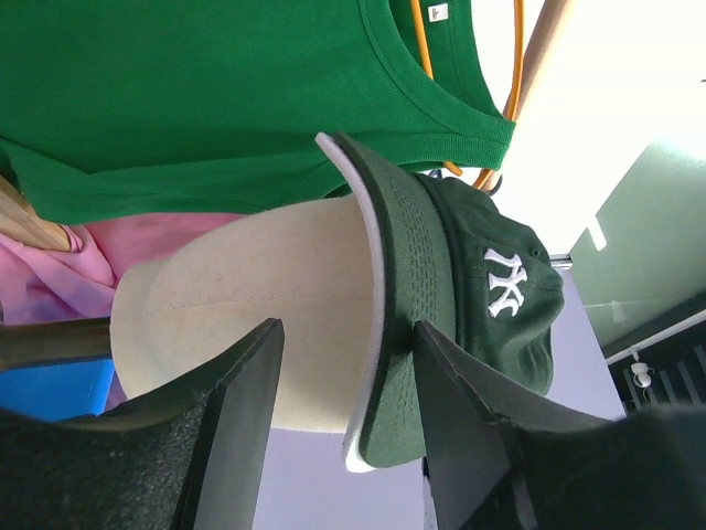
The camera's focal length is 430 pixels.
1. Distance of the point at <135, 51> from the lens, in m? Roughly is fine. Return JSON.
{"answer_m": 0.32}
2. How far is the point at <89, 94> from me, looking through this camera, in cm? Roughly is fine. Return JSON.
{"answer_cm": 32}
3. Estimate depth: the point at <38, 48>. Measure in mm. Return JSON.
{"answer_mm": 303}
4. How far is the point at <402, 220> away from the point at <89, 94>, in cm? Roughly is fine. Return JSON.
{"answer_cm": 30}
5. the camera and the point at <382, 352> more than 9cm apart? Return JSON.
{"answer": true}
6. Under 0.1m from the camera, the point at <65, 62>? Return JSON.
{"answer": false}
